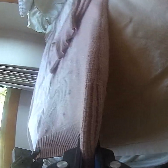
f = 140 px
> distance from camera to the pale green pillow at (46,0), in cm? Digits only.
95.5
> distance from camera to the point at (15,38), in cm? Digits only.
207.4
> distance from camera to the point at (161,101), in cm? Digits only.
12.6
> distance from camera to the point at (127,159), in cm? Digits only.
15.0
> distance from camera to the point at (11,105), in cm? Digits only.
155.5
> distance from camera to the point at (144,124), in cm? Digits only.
13.9
